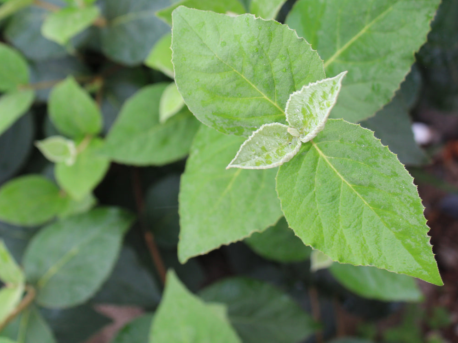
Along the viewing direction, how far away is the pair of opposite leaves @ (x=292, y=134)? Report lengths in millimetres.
The camera is 230 mm from the pair of opposite leaves @ (x=292, y=134).

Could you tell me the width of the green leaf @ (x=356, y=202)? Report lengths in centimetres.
About 4.6 cm.

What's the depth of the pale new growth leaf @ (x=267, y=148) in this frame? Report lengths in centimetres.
Close to 22.5 cm.

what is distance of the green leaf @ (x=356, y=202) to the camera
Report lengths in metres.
It's roughly 0.223 m from the lens.

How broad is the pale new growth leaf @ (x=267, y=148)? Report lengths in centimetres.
Around 1.6 cm, I'd say.

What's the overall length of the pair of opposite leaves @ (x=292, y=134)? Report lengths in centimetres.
Looks like 5.4 cm.

